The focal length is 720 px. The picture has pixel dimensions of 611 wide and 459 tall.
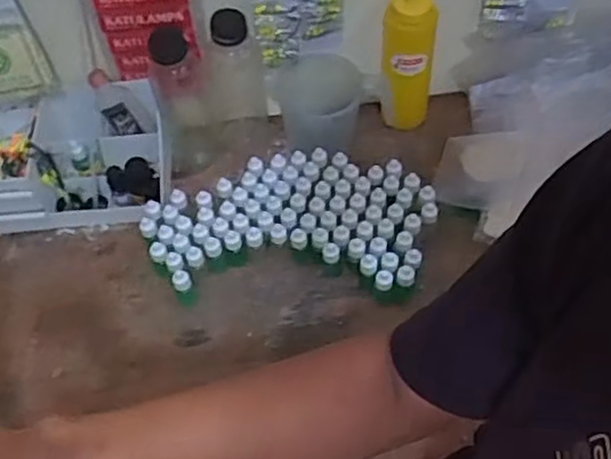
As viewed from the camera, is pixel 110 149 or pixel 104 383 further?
pixel 110 149

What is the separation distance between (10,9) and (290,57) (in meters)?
0.31

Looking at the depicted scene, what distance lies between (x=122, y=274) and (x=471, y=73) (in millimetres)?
504

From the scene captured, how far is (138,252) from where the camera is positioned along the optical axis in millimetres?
854

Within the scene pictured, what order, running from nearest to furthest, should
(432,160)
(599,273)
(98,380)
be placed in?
(599,273), (98,380), (432,160)

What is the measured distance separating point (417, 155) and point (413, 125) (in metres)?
0.09

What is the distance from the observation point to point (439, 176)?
0.87 meters

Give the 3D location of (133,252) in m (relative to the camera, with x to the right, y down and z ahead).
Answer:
(-0.207, 0.028, 0.855)

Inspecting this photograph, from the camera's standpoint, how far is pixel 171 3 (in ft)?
2.47

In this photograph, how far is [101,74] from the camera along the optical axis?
0.84m

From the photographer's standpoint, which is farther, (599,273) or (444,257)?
(444,257)

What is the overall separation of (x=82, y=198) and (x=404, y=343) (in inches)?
22.05

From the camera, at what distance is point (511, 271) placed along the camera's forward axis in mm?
356

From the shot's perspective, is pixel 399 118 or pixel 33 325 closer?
pixel 33 325

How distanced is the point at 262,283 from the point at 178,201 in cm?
13.6

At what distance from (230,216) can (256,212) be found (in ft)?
0.10

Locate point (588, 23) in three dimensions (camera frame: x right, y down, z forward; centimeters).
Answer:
(33.2, -24.2, 84.4)

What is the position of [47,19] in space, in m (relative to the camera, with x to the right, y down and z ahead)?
(-0.280, -0.227, 0.773)

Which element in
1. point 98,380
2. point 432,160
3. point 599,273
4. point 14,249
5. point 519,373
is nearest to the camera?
point 599,273

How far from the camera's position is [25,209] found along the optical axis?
2.720ft

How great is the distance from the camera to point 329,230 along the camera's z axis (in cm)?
79.5

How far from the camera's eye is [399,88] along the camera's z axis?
86.1 cm

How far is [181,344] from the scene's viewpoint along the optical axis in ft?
2.55
